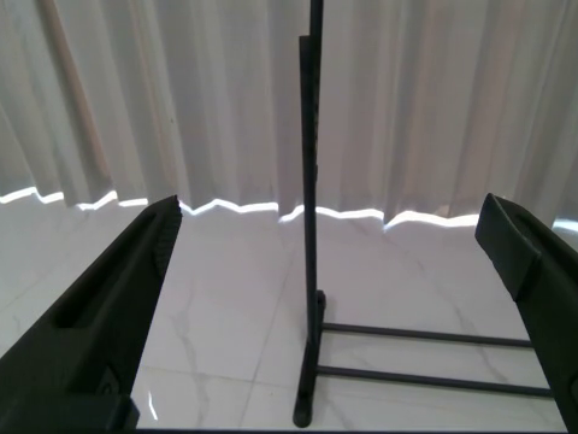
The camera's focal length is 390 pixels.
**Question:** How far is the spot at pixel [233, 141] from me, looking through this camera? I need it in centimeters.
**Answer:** 140.3 cm

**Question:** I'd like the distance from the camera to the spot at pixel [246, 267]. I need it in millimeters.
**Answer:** 1276 mm

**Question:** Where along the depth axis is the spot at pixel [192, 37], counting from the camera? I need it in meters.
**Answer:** 1.235 m

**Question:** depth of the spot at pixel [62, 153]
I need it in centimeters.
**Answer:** 153.0 cm

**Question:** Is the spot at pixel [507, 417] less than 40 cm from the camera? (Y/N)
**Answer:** N

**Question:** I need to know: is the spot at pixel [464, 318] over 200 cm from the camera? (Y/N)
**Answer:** N

